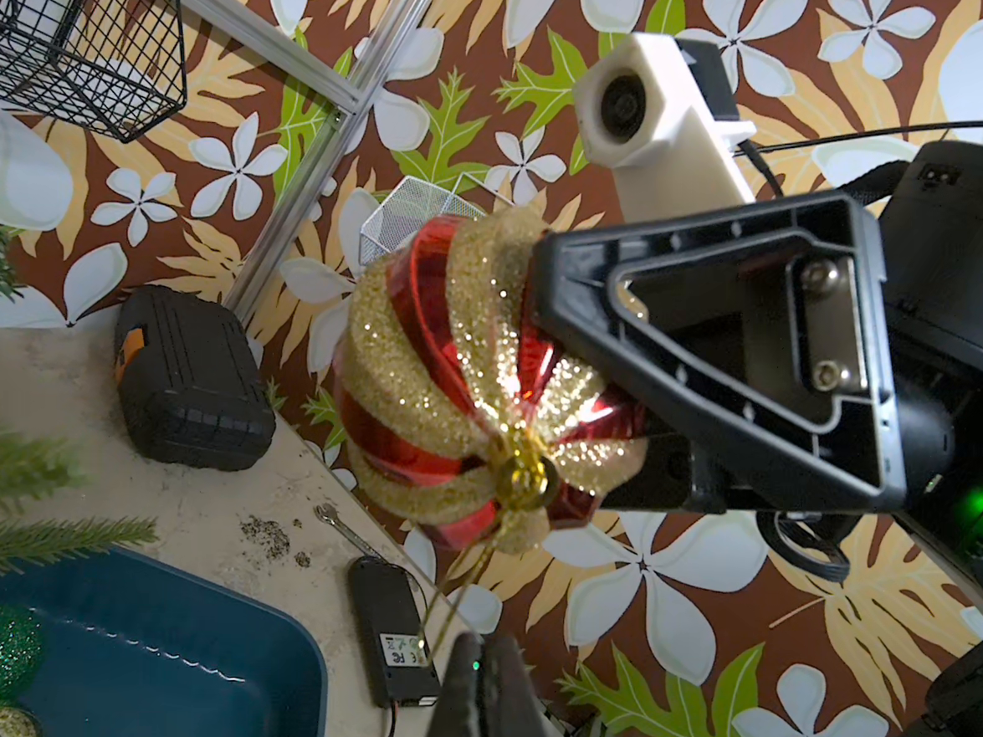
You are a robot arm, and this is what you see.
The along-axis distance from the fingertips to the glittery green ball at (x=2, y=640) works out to 6.2in.
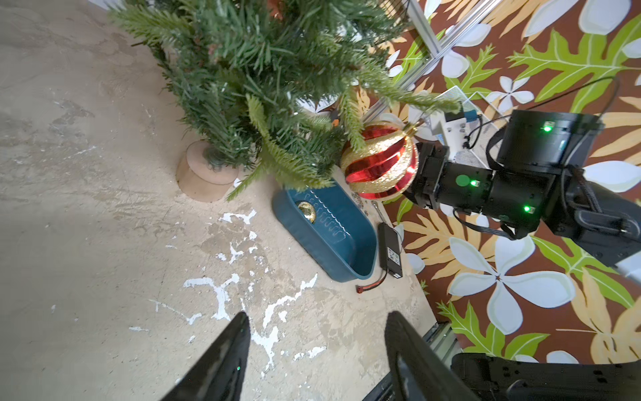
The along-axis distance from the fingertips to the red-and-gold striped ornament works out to 5.2in.
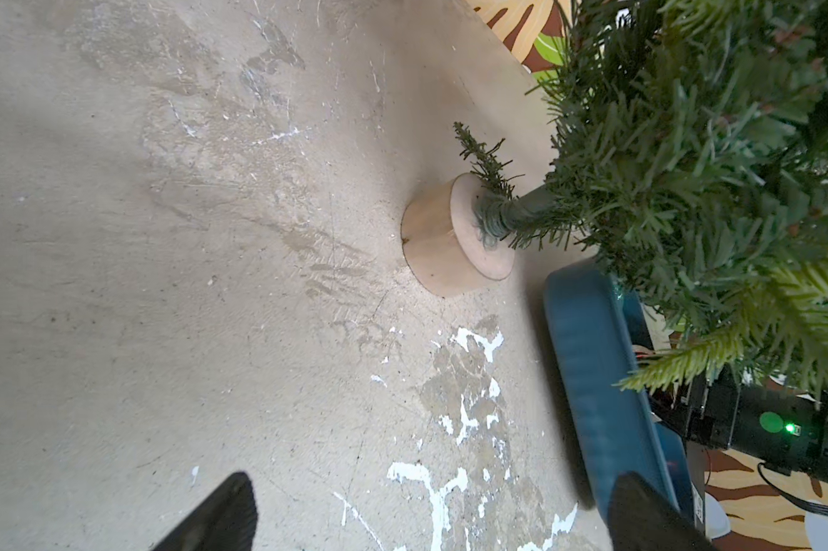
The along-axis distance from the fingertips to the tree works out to 2.6in.
